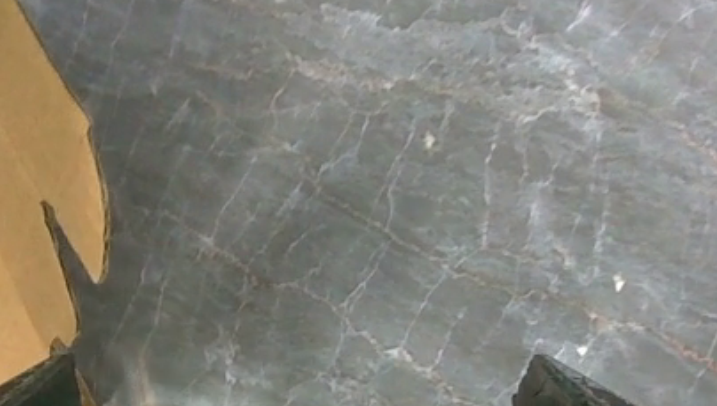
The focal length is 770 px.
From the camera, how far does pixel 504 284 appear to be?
0.237 metres

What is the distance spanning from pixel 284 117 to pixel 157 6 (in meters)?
0.061

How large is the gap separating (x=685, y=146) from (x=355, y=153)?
0.344 feet

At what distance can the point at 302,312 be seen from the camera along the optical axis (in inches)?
9.14

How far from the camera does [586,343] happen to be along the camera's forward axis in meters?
0.232

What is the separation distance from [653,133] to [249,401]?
0.503 ft

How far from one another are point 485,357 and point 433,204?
0.050 m

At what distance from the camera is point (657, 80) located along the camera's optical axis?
0.856 feet

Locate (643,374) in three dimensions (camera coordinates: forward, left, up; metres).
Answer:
(0.229, -0.084, -0.052)

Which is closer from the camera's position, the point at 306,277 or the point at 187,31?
the point at 306,277

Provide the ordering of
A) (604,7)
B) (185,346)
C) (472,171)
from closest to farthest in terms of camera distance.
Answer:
1. (185,346)
2. (472,171)
3. (604,7)

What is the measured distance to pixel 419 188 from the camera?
0.246m

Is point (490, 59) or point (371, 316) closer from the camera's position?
point (371, 316)

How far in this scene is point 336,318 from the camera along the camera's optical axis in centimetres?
23.2

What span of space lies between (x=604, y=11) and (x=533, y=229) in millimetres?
81

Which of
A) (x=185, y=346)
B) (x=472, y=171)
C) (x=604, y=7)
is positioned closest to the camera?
(x=185, y=346)

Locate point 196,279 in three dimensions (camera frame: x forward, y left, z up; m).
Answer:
(0.234, 0.051, -0.024)

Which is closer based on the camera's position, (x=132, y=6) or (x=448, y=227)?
(x=448, y=227)

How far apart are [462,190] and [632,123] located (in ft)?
0.196

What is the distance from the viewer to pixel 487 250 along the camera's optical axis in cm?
24.0

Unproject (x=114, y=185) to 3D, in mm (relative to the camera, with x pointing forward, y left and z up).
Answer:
(244, 79, 6)

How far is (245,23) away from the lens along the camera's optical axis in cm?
26.3

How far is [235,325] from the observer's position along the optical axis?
0.230 metres
